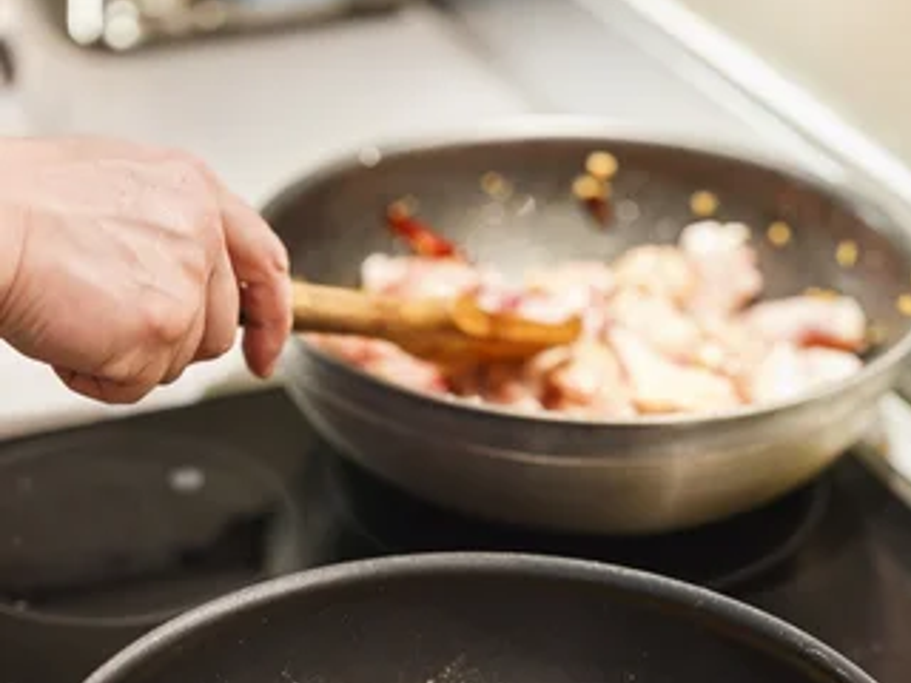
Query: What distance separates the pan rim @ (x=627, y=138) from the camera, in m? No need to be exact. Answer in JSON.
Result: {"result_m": 1.34}
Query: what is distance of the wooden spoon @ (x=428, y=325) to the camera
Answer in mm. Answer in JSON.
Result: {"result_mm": 1155}
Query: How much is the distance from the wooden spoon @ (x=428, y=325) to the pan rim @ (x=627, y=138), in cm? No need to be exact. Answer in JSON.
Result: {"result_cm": 22}
